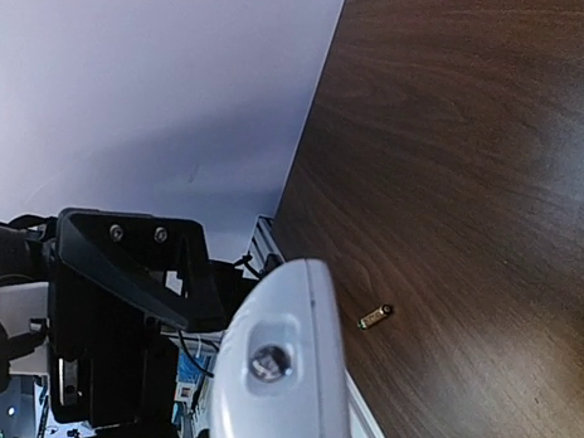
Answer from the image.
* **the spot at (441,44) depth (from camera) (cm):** 37.4
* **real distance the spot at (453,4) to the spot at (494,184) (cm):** 19.2
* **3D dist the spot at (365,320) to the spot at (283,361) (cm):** 35.4
